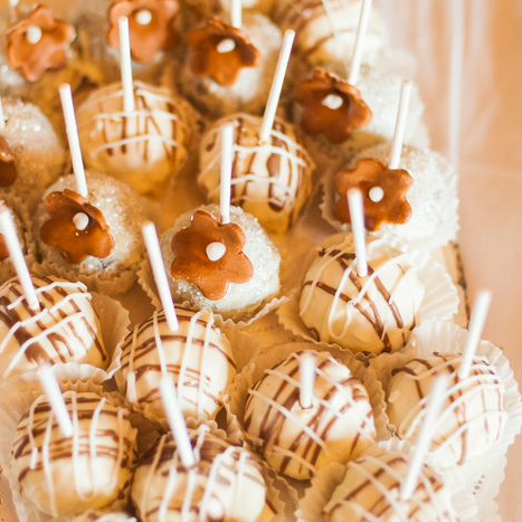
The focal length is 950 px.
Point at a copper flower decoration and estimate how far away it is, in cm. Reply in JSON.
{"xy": [210, 255], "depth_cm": 33.0}
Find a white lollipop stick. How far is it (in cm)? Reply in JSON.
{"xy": [425, 435], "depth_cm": 28.3}
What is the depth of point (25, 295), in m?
0.331
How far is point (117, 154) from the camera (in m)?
0.382
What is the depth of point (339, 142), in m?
0.394
